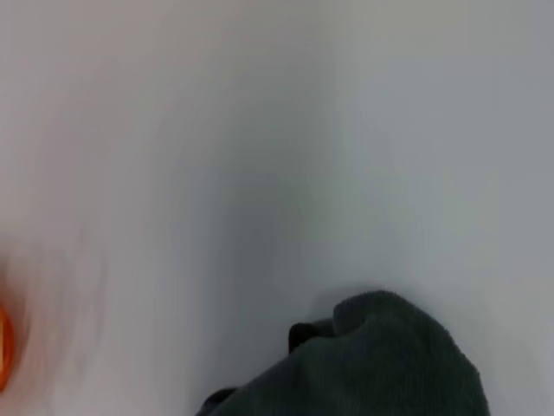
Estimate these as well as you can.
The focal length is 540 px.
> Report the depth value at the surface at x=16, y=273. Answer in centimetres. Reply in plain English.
The camera depth at the surface at x=16, y=273 is 32.4 cm.
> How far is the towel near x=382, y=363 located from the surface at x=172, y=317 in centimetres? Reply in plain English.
Taking depth into account, the towel near x=382, y=363 and the surface at x=172, y=317 are 12.7 cm apart.
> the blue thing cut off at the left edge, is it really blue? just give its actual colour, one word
Orange
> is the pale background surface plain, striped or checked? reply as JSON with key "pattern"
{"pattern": "plain"}
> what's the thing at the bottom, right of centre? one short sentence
It's a dark, fuzzy piece of crumpled cloth.
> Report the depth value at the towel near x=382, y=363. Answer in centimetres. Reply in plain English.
The z-distance from the camera to the towel near x=382, y=363 is 25.1 cm.
